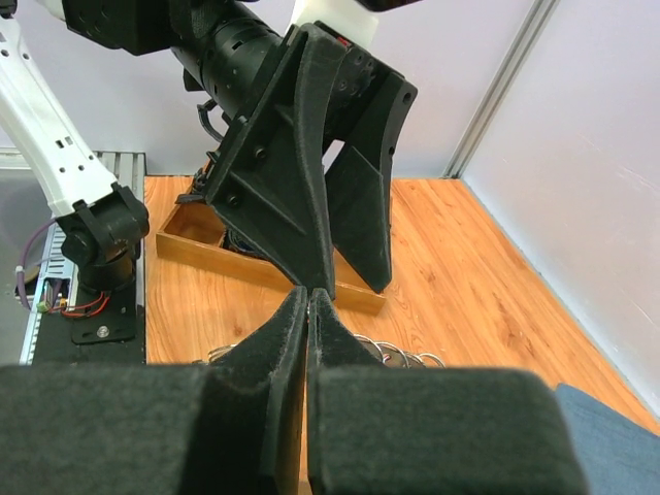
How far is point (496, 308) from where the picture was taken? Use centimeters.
~69.3 cm

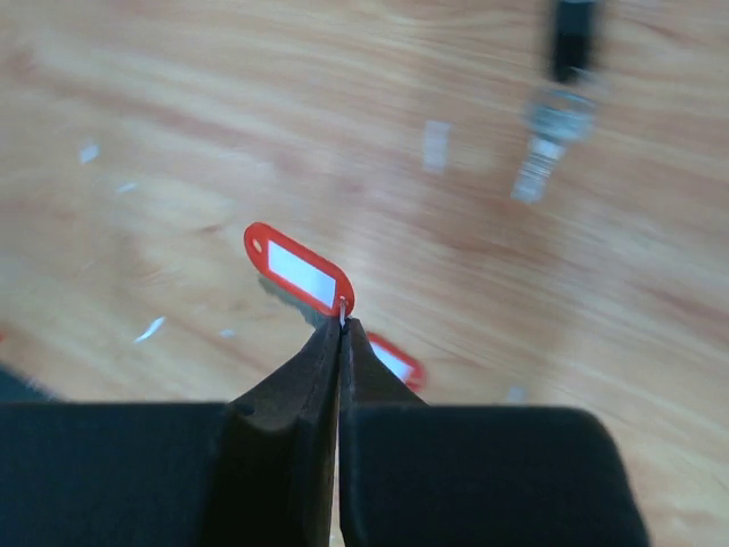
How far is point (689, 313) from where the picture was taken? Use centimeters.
~20.7 cm

